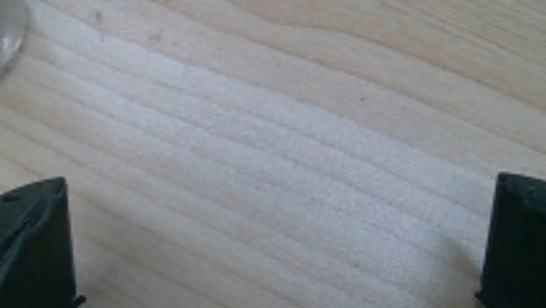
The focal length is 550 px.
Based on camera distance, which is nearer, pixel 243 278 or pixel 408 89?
pixel 243 278

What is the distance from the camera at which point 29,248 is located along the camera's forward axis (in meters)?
0.068

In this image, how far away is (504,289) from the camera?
0.087 m

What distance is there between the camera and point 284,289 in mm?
103

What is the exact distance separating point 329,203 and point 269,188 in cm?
1.3

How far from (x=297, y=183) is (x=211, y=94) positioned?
2.8 cm

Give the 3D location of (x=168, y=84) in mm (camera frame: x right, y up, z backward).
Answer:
(-24, 16, -123)

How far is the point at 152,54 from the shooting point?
0.127m

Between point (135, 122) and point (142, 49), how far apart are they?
0.020m

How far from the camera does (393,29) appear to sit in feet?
0.437

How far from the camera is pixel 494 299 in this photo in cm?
9.8

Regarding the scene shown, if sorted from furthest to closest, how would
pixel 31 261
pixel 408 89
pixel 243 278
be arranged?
pixel 408 89 > pixel 243 278 > pixel 31 261

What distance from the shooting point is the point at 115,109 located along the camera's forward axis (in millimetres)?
120

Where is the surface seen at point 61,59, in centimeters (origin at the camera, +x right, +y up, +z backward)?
(-4.9, 2.2, -12.5)

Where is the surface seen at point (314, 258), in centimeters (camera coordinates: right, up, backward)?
(0.8, -2.0, -10.6)

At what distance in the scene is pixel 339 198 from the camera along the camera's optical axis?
11.2 cm

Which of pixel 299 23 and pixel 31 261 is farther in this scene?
pixel 299 23

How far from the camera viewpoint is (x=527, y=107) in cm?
12.4

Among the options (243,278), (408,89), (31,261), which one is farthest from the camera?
(408,89)

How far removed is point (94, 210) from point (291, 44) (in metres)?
0.059

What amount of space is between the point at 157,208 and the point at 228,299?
0.023 metres

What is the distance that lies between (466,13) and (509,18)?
0.010m
